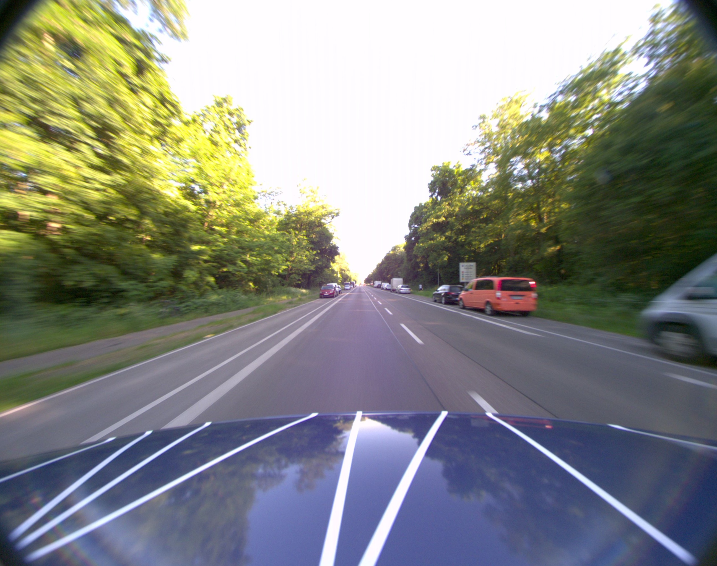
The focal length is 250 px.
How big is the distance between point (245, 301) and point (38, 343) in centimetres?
1268

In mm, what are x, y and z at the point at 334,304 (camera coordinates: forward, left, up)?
(20433, 2073, -1506)

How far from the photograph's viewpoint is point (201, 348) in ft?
23.7

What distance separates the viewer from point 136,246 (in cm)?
1272

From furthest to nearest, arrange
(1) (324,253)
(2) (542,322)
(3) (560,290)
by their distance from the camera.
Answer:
1. (1) (324,253)
2. (3) (560,290)
3. (2) (542,322)

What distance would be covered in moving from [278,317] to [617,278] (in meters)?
17.9

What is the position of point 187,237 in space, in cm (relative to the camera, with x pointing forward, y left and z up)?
(1483, 1015, 286)

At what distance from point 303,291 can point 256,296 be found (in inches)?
469

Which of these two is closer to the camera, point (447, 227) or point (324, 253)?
point (447, 227)

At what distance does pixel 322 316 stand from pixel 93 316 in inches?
362

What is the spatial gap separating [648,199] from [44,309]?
23.4 metres

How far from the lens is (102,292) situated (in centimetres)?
1038

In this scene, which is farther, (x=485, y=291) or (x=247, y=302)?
(x=247, y=302)

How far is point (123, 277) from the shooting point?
39.6 ft

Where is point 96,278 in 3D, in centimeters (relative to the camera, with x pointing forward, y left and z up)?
(1087, 1136, 32)

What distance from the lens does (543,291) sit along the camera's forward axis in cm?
1852

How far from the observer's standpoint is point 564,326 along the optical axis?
32.1ft

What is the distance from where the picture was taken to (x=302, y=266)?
39.0 metres

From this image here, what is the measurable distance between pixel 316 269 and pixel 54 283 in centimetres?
3433

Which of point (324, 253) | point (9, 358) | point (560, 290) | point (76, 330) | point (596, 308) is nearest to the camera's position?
point (9, 358)

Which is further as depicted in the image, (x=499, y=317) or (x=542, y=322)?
(x=499, y=317)

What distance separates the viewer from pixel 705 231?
1044 centimetres

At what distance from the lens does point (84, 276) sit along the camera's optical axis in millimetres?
9632
